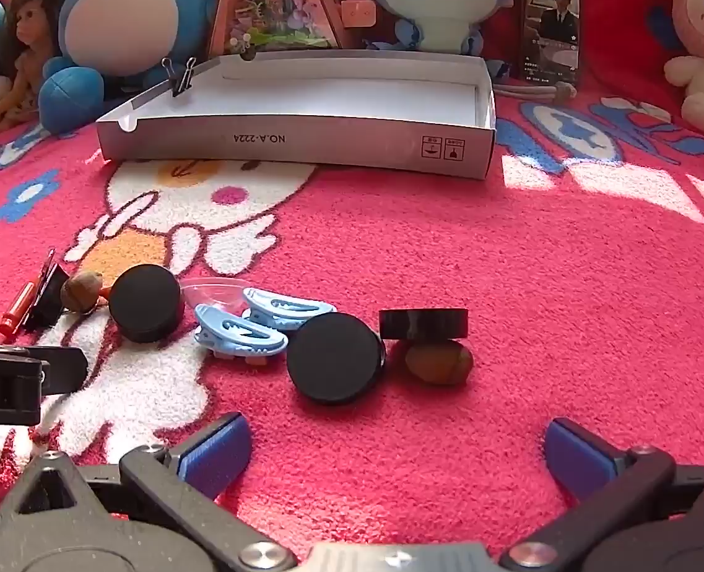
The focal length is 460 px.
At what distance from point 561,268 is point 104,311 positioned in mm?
225

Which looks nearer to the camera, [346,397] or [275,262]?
[346,397]

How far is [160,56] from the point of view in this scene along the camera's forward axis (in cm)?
47.2

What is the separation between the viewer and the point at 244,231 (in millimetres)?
243

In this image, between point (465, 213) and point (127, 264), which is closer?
point (127, 264)

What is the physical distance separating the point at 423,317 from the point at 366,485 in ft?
0.202

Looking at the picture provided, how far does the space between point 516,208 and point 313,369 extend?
0.165 m

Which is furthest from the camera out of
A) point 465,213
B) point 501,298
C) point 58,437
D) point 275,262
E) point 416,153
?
point 416,153

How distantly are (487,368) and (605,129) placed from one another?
0.318m

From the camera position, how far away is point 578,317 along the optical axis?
186 mm

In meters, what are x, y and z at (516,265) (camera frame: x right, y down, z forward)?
(0.081, -0.011, 0.218)

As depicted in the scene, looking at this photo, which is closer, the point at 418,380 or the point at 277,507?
the point at 277,507

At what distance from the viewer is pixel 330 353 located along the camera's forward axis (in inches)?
6.34

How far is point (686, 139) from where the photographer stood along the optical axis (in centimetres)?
35.9

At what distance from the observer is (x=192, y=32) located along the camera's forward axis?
472mm

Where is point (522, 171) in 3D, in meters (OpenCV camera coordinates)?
(0.115, -0.080, 0.295)

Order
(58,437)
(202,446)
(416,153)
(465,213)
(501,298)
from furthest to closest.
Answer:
(416,153)
(465,213)
(501,298)
(58,437)
(202,446)

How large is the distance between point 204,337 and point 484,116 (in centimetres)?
26.7

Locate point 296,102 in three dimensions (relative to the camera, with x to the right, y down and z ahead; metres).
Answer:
(-0.054, -0.172, 0.407)

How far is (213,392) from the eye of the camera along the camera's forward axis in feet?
0.543

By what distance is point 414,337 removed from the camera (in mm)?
161

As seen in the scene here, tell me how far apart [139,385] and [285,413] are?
0.207ft

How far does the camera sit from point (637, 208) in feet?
0.840
